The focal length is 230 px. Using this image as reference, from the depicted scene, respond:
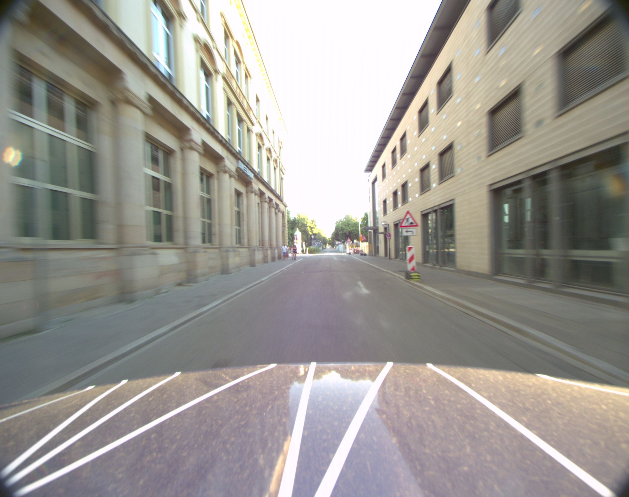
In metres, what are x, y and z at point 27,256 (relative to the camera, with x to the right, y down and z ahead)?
(-5.65, 0.16, 4.42)

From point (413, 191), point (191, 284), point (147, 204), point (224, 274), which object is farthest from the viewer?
point (413, 191)

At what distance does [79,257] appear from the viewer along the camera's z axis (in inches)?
212

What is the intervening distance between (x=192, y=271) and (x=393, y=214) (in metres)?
16.5

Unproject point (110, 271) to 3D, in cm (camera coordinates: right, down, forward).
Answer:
(-548, 62, 603)

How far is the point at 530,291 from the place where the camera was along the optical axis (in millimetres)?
6505

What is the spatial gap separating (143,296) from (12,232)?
2.93m

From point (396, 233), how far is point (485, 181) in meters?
11.7

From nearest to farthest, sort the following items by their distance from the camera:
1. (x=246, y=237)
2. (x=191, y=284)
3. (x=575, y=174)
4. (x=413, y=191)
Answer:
(x=575, y=174) < (x=191, y=284) < (x=413, y=191) < (x=246, y=237)

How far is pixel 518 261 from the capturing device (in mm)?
7989

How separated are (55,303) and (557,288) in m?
11.7

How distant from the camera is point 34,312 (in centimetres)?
391

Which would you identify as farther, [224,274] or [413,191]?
[413,191]

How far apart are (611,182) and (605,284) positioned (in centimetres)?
313

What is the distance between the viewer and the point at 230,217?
12971 millimetres

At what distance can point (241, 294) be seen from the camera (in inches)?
325

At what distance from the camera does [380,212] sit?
25.0 metres

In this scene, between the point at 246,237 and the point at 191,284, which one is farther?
the point at 246,237

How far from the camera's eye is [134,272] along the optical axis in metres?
6.30

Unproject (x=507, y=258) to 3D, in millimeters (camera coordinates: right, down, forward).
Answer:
(6485, 324, 7620)

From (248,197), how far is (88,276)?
12135mm

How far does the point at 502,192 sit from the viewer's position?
25.2ft

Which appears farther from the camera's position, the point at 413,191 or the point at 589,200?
the point at 413,191
